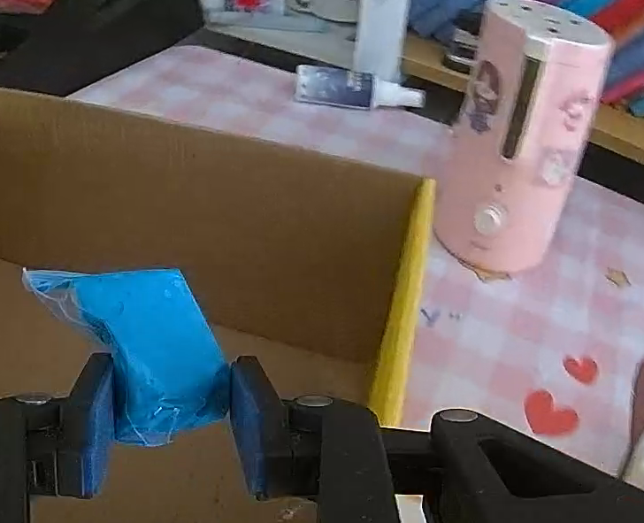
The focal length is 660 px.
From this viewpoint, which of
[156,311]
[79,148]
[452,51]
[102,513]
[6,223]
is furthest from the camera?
[452,51]

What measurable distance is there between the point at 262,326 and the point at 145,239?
0.079 meters

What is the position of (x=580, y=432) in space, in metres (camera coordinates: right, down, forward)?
(0.147, 0.094, 0.340)

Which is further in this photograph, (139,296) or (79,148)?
(79,148)

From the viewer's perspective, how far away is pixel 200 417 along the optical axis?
124mm

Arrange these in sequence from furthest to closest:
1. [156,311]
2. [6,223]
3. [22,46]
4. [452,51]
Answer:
[452,51]
[22,46]
[6,223]
[156,311]

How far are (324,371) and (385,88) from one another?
0.324 meters

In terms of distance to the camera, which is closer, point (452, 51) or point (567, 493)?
point (567, 493)

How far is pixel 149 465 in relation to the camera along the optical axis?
0.939 ft

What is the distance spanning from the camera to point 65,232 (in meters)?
0.337

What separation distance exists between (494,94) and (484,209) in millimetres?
73

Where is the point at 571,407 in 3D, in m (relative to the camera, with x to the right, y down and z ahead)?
(0.145, 0.083, 0.353)

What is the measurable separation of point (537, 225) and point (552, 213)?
0.014 metres

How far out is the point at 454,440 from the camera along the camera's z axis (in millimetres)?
89

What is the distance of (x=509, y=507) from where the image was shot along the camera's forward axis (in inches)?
2.78

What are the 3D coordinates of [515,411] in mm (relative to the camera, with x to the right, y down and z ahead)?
(108, 81, 346)

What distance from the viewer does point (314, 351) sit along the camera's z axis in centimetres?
35.6

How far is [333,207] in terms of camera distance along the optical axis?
309mm

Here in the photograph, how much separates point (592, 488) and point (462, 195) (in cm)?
35.9

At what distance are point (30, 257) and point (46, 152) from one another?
7.3 cm

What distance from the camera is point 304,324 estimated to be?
0.349 meters

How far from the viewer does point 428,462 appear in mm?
92

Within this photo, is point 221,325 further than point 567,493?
Yes
